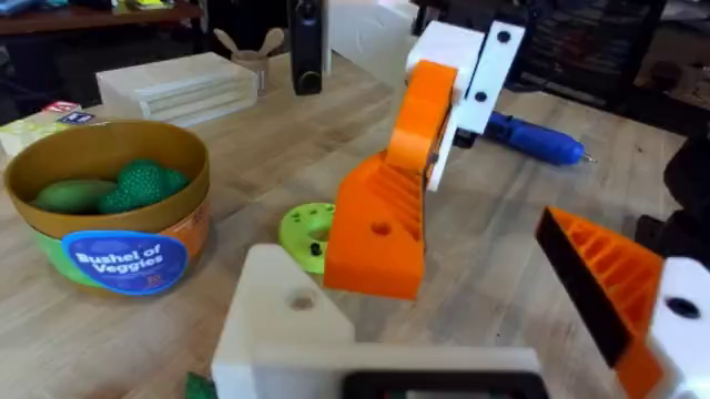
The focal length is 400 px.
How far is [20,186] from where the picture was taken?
0.993 ft

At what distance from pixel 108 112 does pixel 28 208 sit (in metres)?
0.360

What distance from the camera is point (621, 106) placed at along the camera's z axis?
1566 millimetres

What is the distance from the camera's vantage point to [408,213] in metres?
0.159

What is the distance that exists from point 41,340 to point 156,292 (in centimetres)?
8.2

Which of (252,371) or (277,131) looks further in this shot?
(277,131)

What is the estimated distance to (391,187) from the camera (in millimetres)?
170

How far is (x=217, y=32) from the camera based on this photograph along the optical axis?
2.088 feet

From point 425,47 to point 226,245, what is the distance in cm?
27.7

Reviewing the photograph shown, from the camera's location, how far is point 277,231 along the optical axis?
0.424 metres

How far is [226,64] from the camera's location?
0.658m

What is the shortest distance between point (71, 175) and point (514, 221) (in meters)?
0.467

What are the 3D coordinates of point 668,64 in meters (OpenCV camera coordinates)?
(1.291, -0.568, 1.649)

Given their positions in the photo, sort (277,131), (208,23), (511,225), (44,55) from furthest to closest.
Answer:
(208,23), (44,55), (277,131), (511,225)

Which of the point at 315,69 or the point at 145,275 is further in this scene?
the point at 315,69

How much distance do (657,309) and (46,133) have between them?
1.917ft

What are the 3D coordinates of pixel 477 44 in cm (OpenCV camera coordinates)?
(6.9, -8.7, 22.1)

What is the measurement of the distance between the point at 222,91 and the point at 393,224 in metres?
0.551

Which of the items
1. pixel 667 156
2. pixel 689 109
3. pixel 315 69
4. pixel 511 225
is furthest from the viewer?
pixel 689 109

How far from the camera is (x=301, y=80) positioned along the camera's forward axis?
0.368 meters

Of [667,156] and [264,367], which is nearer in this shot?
[264,367]

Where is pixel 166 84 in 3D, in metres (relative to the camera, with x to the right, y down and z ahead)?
(-0.261, -0.168, 0.571)

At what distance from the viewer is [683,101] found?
166.9cm
